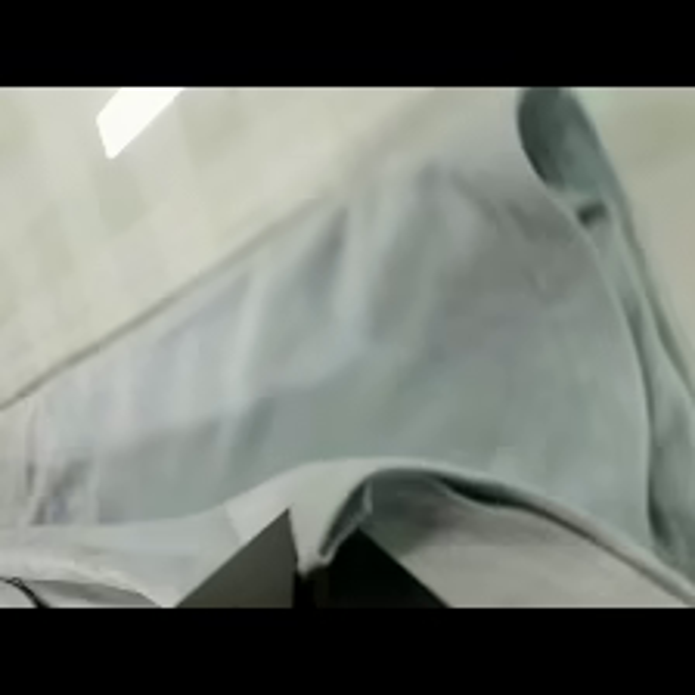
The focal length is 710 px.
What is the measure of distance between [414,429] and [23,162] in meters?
0.304

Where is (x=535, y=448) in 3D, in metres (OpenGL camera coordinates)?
(0.080, -0.021, -0.243)

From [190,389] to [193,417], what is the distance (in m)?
0.014

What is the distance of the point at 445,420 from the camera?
26.3cm

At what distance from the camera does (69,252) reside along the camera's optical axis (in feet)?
1.366

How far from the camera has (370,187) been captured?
0.870 ft

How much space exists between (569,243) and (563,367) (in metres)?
0.040

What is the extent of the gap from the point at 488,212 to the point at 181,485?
0.226 m

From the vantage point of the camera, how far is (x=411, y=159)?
25.0cm

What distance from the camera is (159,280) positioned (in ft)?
1.194

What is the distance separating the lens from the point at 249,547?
161mm

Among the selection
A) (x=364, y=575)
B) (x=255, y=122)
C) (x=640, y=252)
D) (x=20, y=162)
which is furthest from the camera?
(x=20, y=162)

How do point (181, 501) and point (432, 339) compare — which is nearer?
point (432, 339)

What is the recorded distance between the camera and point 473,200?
23.7 cm

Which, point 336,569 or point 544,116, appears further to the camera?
point 544,116

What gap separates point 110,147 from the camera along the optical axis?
0.370m

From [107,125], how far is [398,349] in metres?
0.208

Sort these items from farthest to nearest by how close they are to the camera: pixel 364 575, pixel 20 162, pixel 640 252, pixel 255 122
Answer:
1. pixel 20 162
2. pixel 255 122
3. pixel 640 252
4. pixel 364 575

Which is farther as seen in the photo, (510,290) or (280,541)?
(510,290)

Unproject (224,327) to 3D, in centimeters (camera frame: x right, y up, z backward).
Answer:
(-3.6, 2.8, -33.6)

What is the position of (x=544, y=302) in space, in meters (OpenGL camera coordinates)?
(0.080, 0.028, -0.234)

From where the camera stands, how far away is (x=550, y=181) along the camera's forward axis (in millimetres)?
221

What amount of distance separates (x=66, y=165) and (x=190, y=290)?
0.121 m
